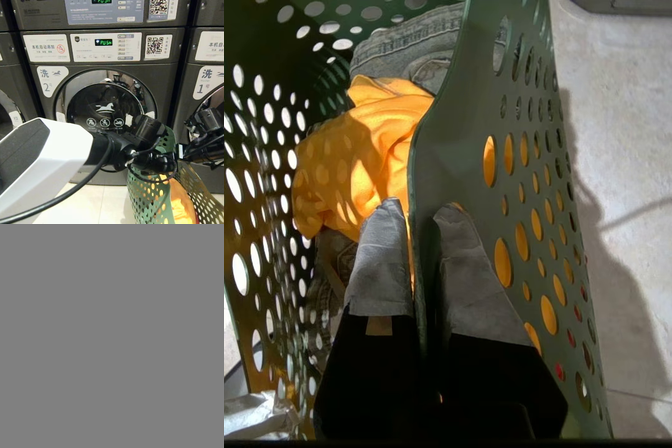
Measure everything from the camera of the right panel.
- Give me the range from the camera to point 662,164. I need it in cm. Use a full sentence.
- From the lens, point 662,164 is about 70.6 centimeters away.
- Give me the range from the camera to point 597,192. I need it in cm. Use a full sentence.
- From the lens, point 597,192 is about 72.6 centimeters away.
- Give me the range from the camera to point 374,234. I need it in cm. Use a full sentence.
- From the lens, point 374,234 is about 11.2 centimeters away.
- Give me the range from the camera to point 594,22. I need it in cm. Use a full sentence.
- From the lens, point 594,22 is about 71.6 centimeters away.
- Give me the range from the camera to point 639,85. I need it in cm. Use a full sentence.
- From the lens, point 639,85 is about 70.5 centimeters away.
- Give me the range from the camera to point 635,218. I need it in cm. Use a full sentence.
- From the lens, point 635,218 is about 71.9 centimeters away.
